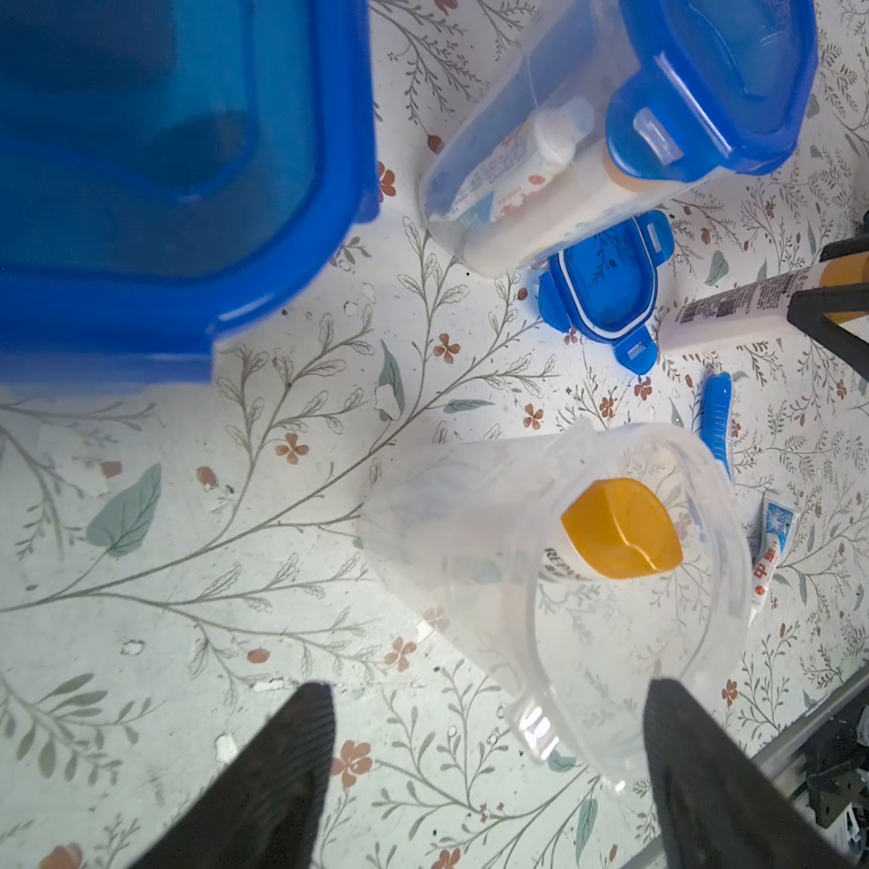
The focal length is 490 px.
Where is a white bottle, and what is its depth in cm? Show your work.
Pixel: (533, 155)
Edges: (501, 142), (540, 188)
Size in the image = √((540 - 501)² + (188 - 142)²) = 60 px
Real size ≈ 2.1 cm
Distance = focal length × real size / size in the image = 490 × 2.1 / 60 = 17.1 cm
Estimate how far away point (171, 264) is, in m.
0.066
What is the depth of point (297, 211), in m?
0.074
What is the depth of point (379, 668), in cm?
22.2
